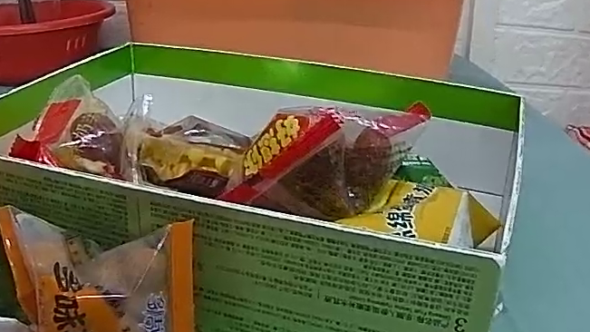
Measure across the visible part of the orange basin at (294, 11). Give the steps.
Real size ≈ 27.5 cm
Edge pixels: (125, 2), (461, 25)
Size in the image = √((461 − 125)² + (25 − 2)²) = 337 px
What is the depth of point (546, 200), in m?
0.400
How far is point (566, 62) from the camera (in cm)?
78.4
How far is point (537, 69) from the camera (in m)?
0.788
